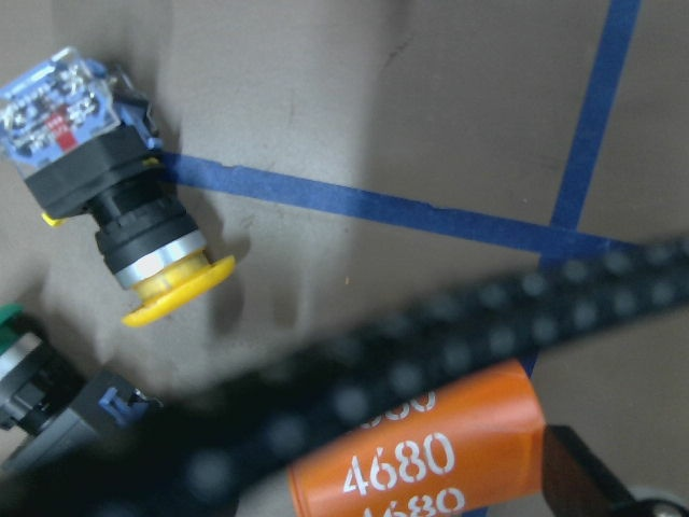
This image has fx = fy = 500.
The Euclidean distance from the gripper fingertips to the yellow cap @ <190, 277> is 8.0 cm.
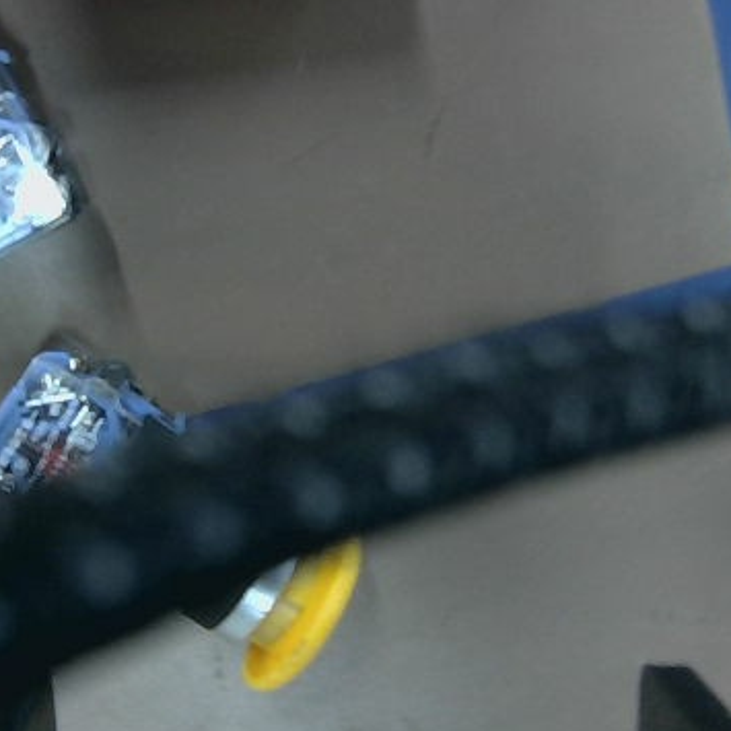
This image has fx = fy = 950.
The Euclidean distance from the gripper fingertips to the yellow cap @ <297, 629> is 2.5 cm.
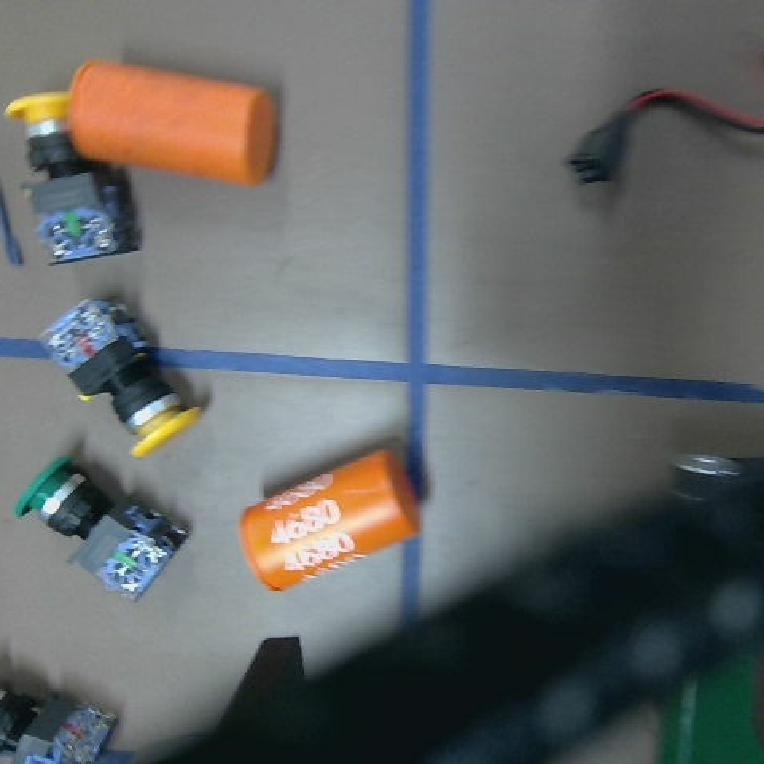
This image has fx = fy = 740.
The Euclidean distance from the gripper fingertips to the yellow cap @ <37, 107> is 32.8 cm.
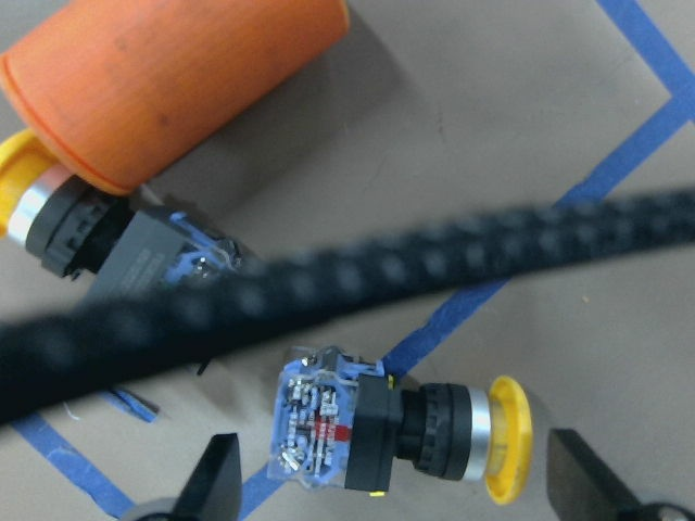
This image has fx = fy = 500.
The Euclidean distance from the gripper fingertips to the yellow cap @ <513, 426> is 3.8 cm.
